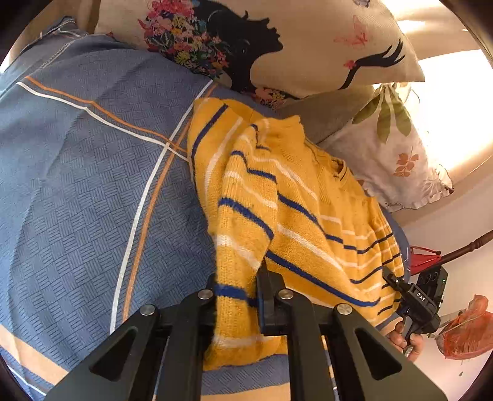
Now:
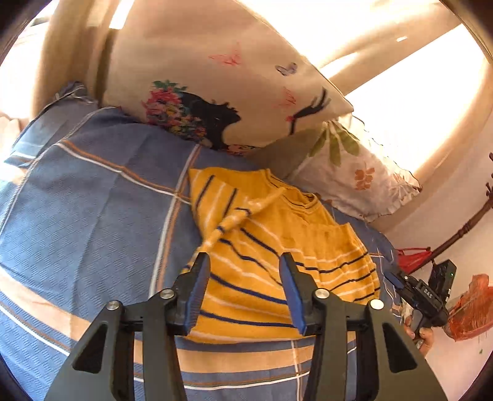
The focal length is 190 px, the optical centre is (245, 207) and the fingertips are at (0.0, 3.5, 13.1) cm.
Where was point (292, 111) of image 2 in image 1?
[357, 54]
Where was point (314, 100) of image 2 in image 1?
[388, 49]
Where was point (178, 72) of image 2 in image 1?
out of view
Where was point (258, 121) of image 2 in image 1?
[306, 57]
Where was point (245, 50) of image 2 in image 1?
out of view
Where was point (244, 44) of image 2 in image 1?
out of view
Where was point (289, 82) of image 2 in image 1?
[362, 13]
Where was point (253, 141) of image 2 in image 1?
[292, 86]
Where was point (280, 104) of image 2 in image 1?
[344, 39]
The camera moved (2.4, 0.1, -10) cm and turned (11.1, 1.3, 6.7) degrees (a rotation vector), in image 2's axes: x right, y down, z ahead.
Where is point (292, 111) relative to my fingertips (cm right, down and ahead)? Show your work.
Same point in image 1: (357, 54)
Lens distortion: too large to triangulate
Depth ≈ 25.3 cm
Right of the camera ≈ 7.1 cm
Down from the camera ≈ -14.4 cm
From the fingertips = (right, down, depth) - fingertips = (7.1, -14.4, 25.3) - (0.0, 3.5, 13.1) = (7.1, -17.9, 12.2) cm
Would the fingertips close on that exact spot? no
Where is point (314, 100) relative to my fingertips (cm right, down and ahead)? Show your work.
Same point in image 1: (388, 49)
Lens distortion: too large to triangulate
Depth ≈ 23.3 cm
Right of the camera ≈ 10.2 cm
Down from the camera ≈ -15.6 cm
From the fingertips = (right, down, depth) - fingertips = (10.2, -15.6, 23.3) - (0.0, 3.5, 13.1) = (10.2, -19.1, 10.2) cm
Would the fingertips close on that exact spot? no
